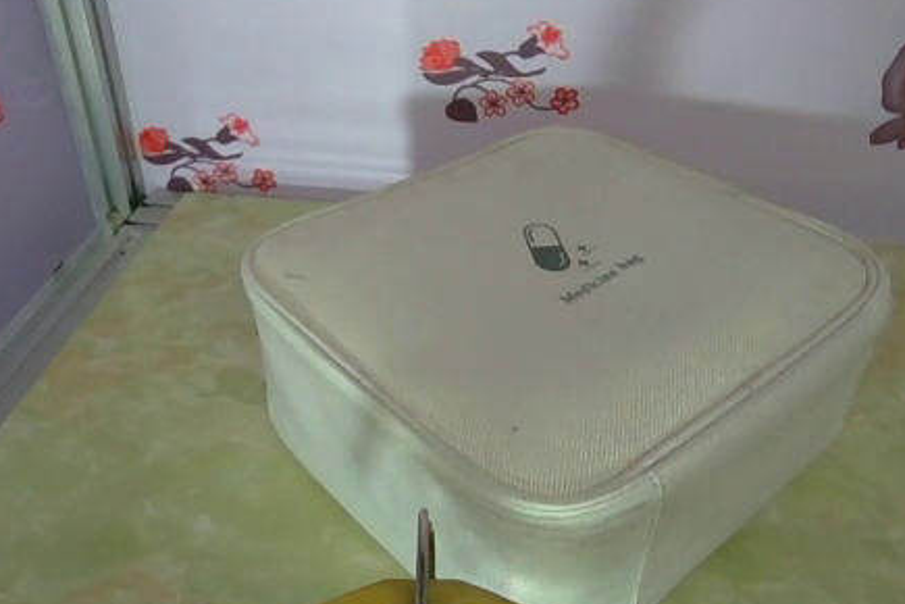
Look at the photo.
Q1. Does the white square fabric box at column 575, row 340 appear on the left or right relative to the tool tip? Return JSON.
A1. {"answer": "right"}

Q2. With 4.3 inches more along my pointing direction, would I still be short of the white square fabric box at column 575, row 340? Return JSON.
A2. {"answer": true}

